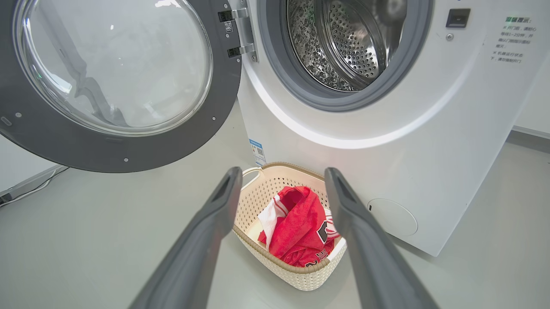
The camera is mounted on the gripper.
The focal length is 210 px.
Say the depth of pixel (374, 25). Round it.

22 inches

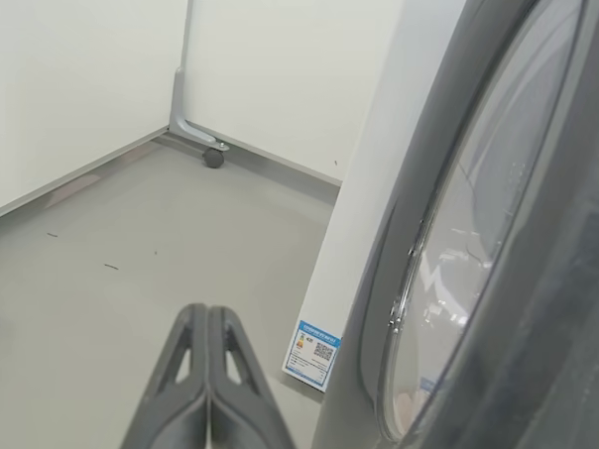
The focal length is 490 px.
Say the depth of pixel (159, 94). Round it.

46 inches

